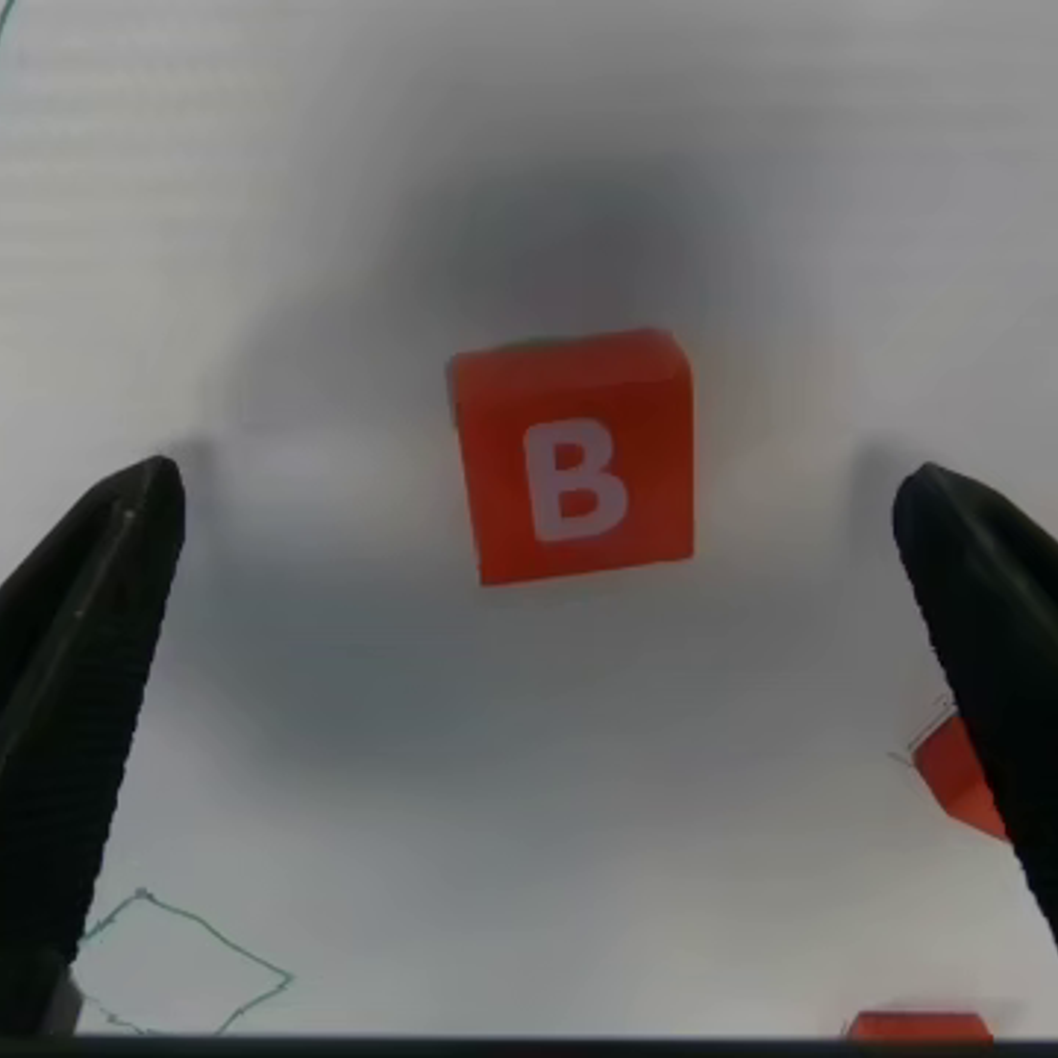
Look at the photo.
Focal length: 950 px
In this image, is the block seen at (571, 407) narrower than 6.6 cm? yes
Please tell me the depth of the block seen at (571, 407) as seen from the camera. 11.7 cm
